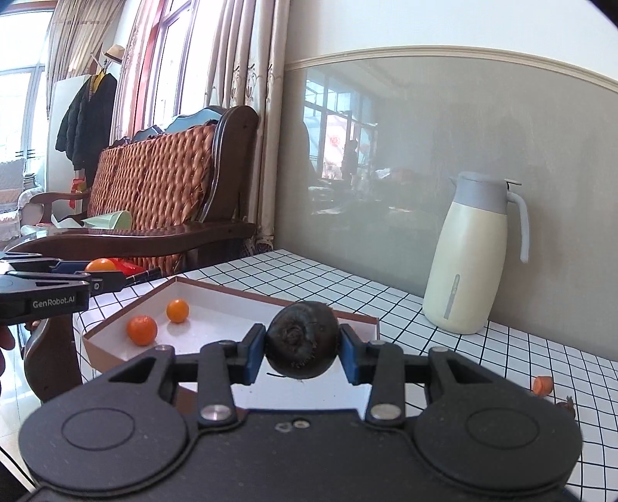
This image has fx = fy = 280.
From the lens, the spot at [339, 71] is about 24.8 in away.
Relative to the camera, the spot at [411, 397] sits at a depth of 11.8 in.
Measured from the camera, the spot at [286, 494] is 1.4 in away.
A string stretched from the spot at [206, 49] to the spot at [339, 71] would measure 40.0 in.
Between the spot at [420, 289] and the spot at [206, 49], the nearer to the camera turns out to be the spot at [420, 289].
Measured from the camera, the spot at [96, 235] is 18.0 in away.
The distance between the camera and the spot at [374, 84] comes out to 22.9 in.
